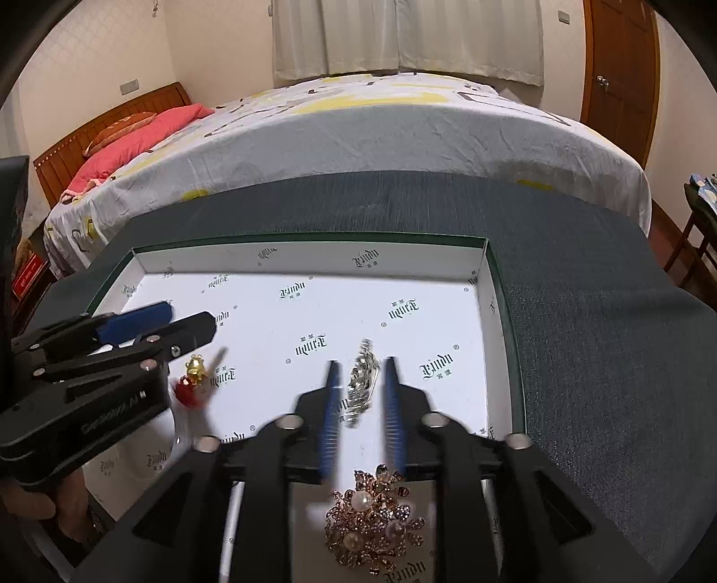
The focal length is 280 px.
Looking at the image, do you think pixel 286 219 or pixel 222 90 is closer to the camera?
pixel 286 219

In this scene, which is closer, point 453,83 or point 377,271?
point 377,271

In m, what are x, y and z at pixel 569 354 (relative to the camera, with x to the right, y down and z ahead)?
(0.126, 0.033, 0.131)

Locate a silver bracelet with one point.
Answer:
[360,385]

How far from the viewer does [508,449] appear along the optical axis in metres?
0.060

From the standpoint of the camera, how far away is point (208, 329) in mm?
137

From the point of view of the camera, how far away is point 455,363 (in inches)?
5.47

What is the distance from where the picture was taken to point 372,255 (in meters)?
0.176

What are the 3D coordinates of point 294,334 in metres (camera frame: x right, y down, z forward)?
(-0.041, 0.020, 0.163)

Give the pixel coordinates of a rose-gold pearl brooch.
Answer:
(376, 519)

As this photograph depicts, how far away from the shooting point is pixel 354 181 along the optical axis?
32.9 cm

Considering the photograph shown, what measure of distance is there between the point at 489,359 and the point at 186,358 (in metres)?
0.190

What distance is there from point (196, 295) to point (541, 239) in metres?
0.310

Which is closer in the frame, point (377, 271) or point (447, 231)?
point (377, 271)

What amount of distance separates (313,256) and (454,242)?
9.3cm

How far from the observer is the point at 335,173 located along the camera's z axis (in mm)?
364

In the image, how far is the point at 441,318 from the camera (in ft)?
0.520

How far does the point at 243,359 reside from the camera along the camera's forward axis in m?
0.154

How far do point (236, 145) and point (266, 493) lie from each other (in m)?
0.474
